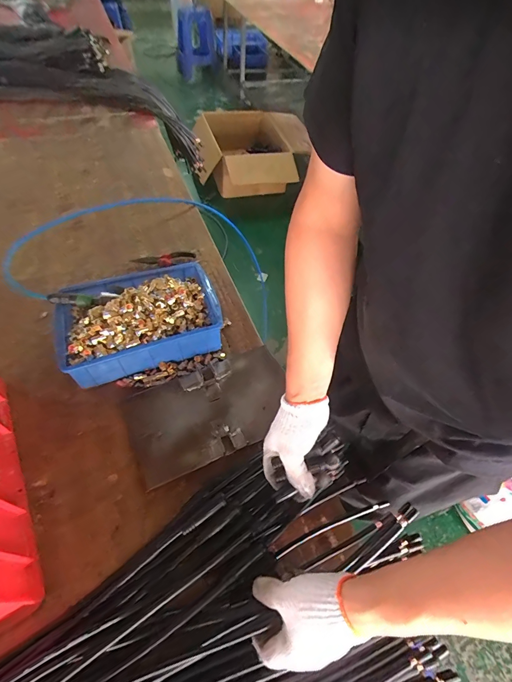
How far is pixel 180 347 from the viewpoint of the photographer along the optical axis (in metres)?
0.63

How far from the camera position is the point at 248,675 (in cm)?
40.1

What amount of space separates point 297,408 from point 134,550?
1.032 ft

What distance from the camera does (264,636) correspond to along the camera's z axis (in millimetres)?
397

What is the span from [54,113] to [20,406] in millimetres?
1352

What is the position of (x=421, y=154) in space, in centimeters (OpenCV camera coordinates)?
(11.7, -13.3, 23.9)

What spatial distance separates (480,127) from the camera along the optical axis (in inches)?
8.16

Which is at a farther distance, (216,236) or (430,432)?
(216,236)

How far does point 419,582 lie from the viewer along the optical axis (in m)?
0.32

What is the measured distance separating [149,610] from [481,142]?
0.58m

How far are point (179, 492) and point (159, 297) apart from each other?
352 mm

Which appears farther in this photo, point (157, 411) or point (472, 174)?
point (157, 411)

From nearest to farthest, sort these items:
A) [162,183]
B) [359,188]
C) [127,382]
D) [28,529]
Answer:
[359,188] < [28,529] < [127,382] < [162,183]

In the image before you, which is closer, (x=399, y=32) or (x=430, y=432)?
(x=399, y=32)

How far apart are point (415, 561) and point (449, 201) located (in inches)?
13.35

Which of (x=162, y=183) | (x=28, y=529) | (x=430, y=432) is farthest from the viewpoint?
(x=162, y=183)

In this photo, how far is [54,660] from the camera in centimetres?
39.3

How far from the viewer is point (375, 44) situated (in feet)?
0.77

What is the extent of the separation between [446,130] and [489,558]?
344 millimetres

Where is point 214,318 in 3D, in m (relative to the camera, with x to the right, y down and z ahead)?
(-0.083, -0.045, 0.670)

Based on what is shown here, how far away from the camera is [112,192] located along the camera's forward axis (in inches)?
42.23

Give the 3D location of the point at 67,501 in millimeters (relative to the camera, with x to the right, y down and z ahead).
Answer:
(-289, 247, 520)

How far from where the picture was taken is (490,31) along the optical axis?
7.40 inches
